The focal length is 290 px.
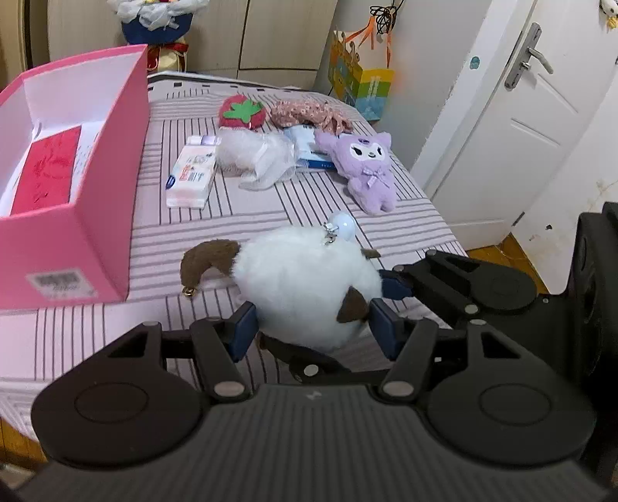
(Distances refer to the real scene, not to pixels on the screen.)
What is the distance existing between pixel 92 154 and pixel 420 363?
19.1 cm

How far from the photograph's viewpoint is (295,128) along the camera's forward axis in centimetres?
37.2

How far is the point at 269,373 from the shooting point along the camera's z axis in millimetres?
189

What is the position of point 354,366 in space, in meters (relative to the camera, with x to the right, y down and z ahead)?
(0.033, 0.100, 0.208)

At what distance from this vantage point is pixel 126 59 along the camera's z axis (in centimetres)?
25.7

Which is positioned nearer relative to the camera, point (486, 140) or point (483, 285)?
point (483, 285)

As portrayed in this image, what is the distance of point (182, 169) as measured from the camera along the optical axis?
272 mm

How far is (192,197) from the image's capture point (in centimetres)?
26.2

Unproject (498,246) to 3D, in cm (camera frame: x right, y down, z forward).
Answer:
(110.2, 5.1, 144.4)

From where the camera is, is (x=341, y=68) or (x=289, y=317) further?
(x=341, y=68)

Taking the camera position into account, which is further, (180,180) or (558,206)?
(558,206)

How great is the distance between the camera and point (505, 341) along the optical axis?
0.237 ft

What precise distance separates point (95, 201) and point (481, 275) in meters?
0.239

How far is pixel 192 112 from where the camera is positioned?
37.7 centimetres

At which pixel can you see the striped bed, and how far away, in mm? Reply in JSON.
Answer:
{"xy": [386, 228], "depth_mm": 320}

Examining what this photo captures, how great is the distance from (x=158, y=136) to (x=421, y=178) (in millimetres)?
716

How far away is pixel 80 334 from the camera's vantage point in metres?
0.161

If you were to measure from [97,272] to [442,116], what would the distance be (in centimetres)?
75.5
